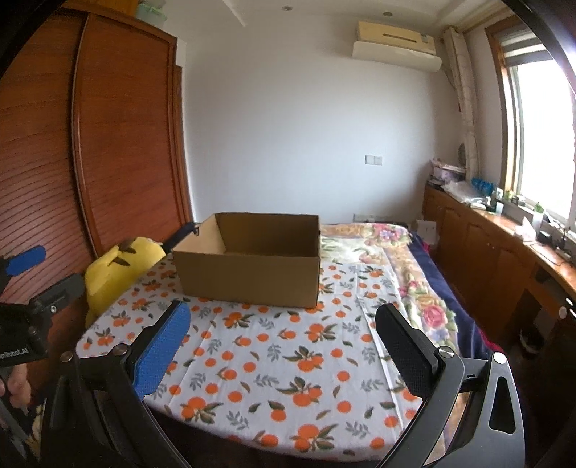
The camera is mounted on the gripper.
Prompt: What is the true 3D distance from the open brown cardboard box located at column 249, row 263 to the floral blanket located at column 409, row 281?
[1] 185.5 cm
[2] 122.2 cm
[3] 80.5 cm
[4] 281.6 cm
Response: 3

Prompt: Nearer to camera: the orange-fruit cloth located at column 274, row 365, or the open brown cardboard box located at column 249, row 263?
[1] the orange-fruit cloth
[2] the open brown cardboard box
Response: 1

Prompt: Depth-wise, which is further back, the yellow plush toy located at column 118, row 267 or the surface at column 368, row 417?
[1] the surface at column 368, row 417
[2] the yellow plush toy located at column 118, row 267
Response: 2

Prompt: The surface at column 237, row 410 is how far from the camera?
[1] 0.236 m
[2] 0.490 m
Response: 1

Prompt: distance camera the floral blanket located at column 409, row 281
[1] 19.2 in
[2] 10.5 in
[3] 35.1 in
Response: 3

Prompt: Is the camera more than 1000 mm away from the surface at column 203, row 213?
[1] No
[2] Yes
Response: 2

